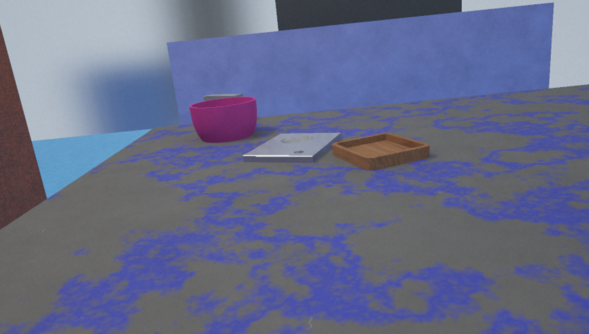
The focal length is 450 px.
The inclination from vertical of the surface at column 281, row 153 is 88°.
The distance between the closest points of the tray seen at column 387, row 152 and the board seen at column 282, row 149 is 0.013 meters.
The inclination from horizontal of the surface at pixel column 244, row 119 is 83°.
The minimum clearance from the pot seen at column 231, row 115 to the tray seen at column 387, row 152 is 0.175 meters.
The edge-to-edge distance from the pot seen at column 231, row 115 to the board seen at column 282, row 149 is 0.055 meters.
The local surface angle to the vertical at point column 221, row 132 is 17°.
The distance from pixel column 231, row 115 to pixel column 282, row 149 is 0.129 meters.
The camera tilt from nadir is 74°.
